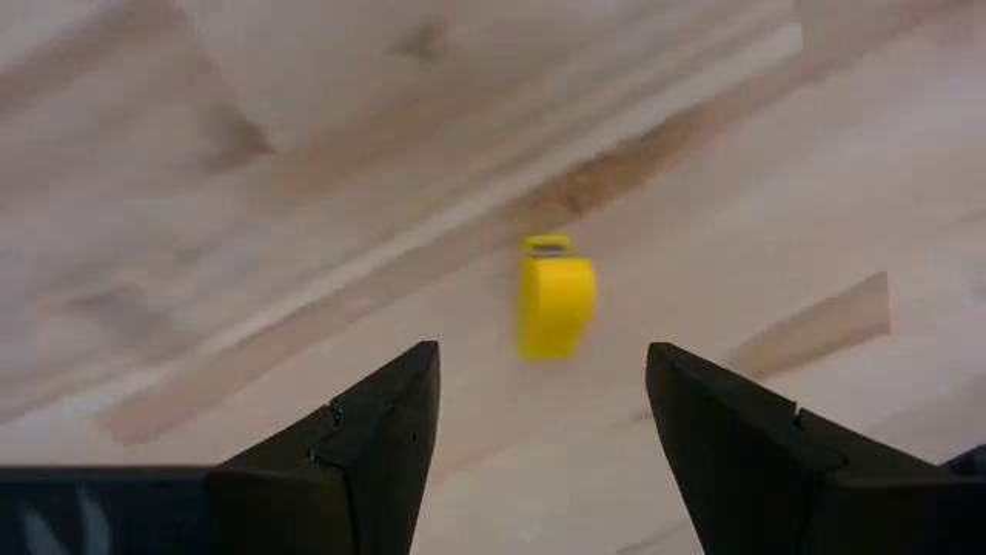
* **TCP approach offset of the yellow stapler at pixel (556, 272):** 41 millimetres.
